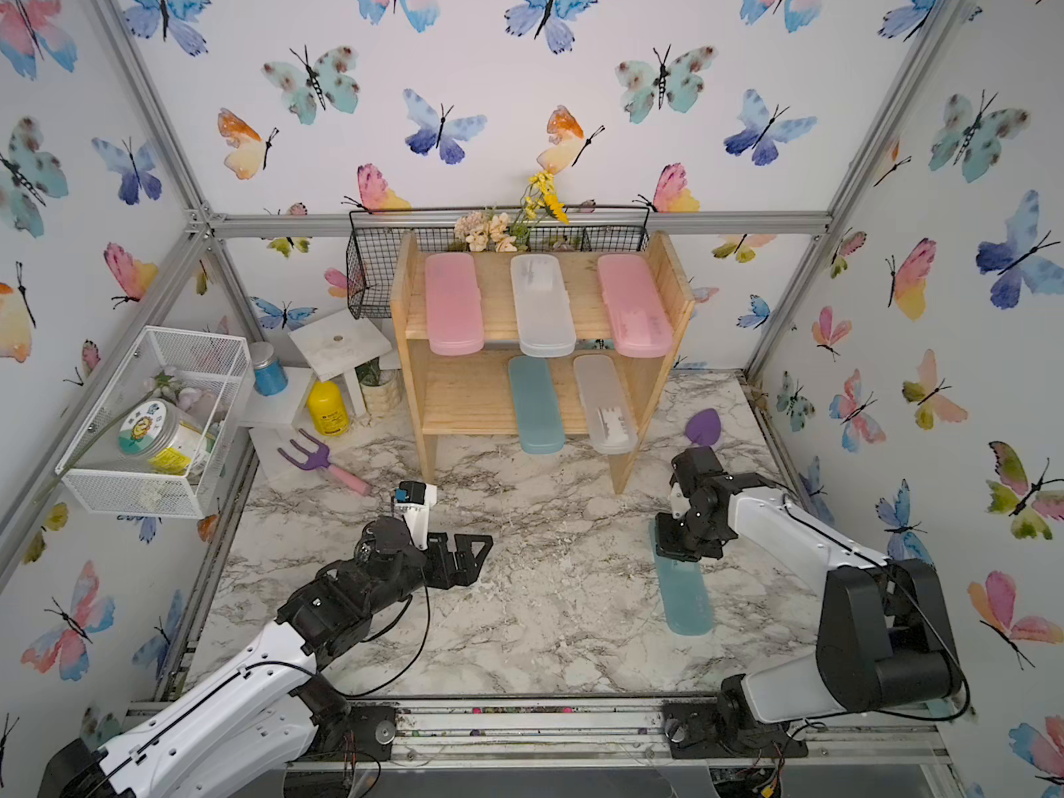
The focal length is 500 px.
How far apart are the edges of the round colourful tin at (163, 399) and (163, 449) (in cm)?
6.8
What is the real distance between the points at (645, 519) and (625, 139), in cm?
69.4
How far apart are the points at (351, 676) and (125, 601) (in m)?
0.359
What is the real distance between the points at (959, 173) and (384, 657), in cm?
111.9
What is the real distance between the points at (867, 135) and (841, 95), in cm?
9.0
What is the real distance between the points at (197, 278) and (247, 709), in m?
0.818
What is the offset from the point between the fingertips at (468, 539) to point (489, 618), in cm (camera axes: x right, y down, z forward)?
3.2, 16.0, 9.9
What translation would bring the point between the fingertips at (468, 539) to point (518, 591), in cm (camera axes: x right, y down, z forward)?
8.4, 12.4, 12.7
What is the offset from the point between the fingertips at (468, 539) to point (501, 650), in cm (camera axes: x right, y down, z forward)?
5.2, 20.0, 6.8
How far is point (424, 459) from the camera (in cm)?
92.7
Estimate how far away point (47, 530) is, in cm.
65.0
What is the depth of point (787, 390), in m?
1.147
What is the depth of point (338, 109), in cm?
82.8
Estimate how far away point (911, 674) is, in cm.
43.9
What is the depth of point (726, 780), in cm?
76.0
